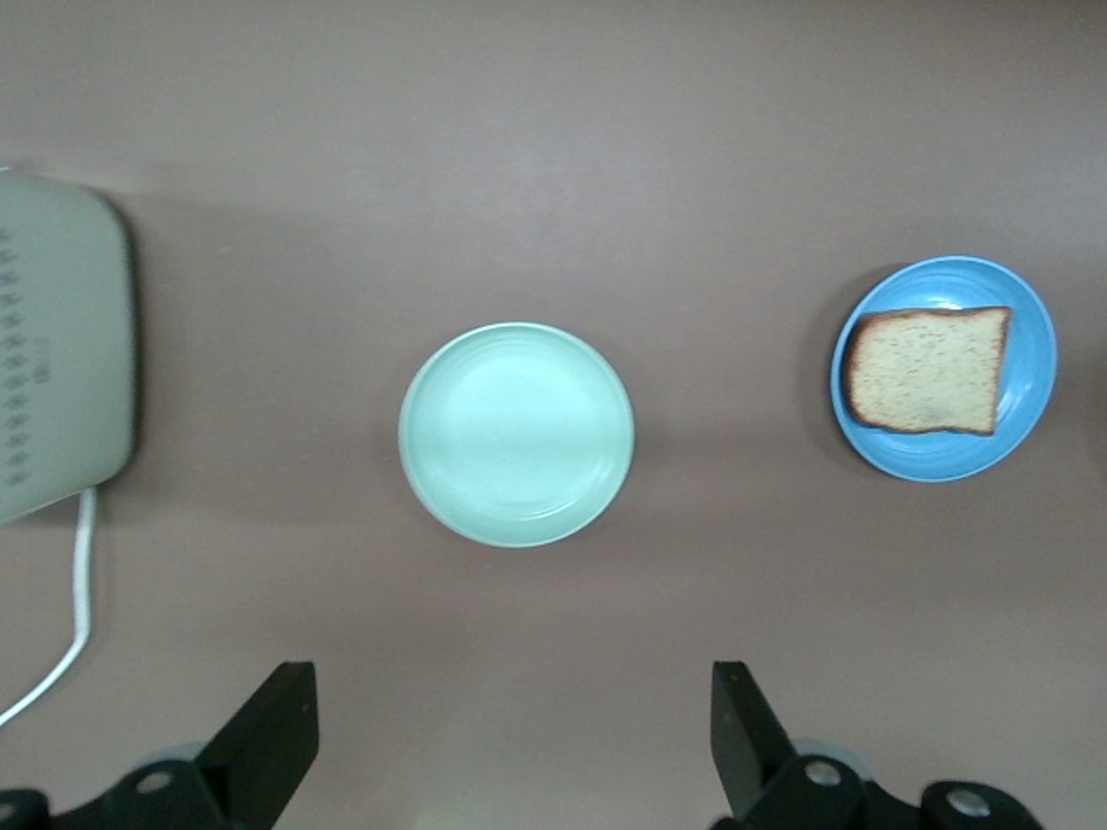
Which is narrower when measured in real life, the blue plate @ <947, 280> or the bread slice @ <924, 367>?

bread slice

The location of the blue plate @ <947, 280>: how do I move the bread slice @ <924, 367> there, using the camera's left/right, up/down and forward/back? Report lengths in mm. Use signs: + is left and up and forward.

-25, 76, 8

